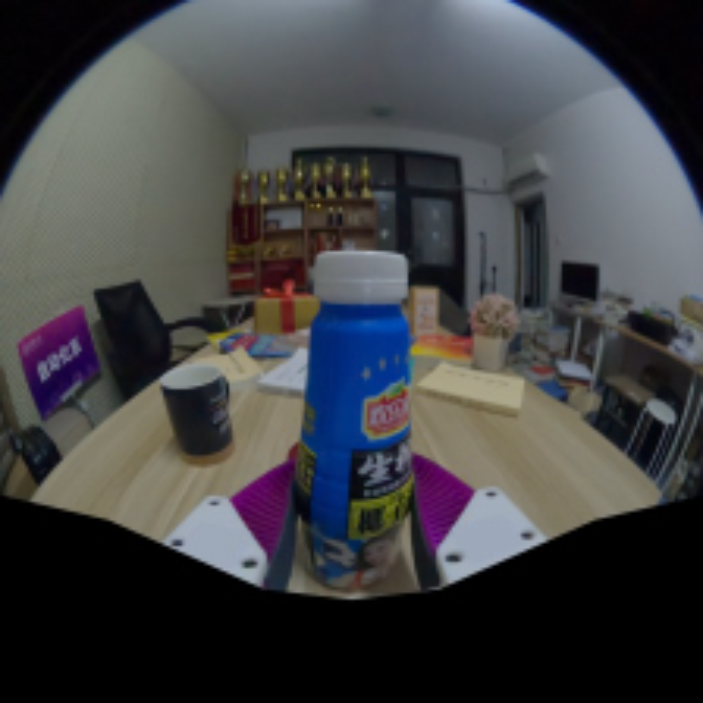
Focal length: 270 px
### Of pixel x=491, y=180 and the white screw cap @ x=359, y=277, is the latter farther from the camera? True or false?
False.

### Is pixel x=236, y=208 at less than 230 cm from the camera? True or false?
False.

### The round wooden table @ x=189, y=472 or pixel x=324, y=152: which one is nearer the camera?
The round wooden table @ x=189, y=472.

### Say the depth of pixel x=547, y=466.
24.1 cm.

